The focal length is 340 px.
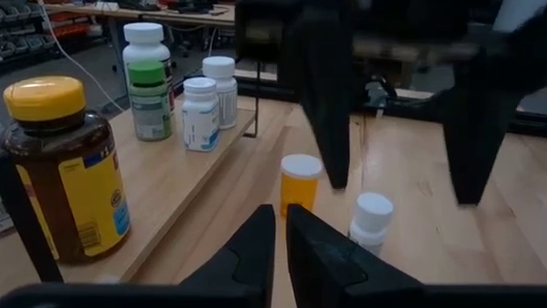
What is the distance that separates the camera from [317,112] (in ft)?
0.528

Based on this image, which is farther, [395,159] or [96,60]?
[96,60]

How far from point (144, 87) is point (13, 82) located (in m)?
3.470

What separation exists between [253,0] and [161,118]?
0.314 metres

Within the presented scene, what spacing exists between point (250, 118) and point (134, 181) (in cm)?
22.2

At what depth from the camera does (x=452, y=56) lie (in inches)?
7.21

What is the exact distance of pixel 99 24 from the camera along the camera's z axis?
12.259 feet

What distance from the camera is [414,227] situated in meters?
0.394

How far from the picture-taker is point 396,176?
0.491 metres

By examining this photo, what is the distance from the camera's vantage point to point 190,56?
3677mm

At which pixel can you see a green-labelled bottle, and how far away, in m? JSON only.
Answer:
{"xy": [147, 79], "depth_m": 0.400}

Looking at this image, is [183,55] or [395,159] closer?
[395,159]

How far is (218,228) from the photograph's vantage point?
370 millimetres

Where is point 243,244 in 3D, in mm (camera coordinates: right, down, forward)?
(-7, 20, 74)

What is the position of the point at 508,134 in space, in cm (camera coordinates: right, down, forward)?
(43.0, -3.5, 63.6)

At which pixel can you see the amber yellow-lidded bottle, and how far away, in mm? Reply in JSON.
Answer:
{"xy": [66, 166], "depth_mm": 214}

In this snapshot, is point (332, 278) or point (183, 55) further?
point (183, 55)

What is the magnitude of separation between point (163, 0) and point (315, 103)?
8.150ft

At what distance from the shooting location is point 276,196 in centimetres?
43.1
